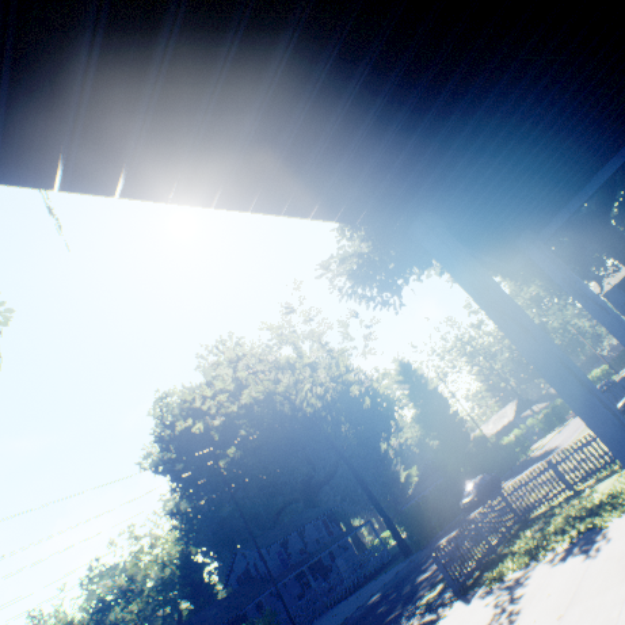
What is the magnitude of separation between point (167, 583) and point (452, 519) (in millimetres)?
58014

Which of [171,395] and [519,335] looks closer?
[519,335]

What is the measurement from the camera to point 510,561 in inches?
473

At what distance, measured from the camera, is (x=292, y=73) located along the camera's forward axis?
211 centimetres

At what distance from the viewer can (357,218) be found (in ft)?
10.9

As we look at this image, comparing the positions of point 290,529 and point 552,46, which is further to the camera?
point 290,529

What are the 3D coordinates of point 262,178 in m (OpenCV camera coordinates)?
(-0.28, -0.78, 2.53)

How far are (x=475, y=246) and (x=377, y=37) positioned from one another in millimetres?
4072

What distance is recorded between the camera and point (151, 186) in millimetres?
2221

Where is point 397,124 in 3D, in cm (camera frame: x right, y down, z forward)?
(56, -122, 273)

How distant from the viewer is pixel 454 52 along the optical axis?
2.50 metres

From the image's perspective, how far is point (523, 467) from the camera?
36779 millimetres

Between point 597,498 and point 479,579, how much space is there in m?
4.23

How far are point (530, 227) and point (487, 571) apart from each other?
12.0m

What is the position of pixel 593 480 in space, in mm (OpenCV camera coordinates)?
(9557, 5685, 13927)

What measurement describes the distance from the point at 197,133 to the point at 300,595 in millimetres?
53137

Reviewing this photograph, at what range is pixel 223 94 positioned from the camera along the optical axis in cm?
202

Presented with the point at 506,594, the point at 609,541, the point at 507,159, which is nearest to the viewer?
the point at 507,159

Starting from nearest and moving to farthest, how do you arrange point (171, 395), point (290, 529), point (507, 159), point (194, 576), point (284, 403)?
1. point (507, 159)
2. point (284, 403)
3. point (290, 529)
4. point (194, 576)
5. point (171, 395)

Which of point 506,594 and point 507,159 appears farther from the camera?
point 506,594

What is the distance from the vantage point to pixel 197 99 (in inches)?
78.3

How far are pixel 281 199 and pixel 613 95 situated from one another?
3.57 m

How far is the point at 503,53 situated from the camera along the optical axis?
2.71 meters
